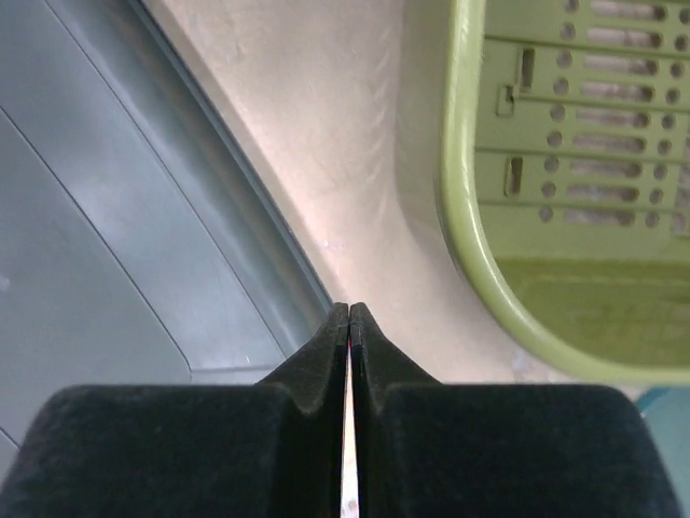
### Estimate depth: the grey bin @ [98, 216]. (Unit: centimetres) No need to be exact. Spell it out.
Twenty-one centimetres

### Estimate depth: the point at [623, 257]. (Unit: centimetres) No need to be exact. Spell it out.
Twenty-nine centimetres

### Estimate depth: the point at [630, 19]. (Unit: centimetres) No need to be exact. Spell it out.
Twenty-six centimetres

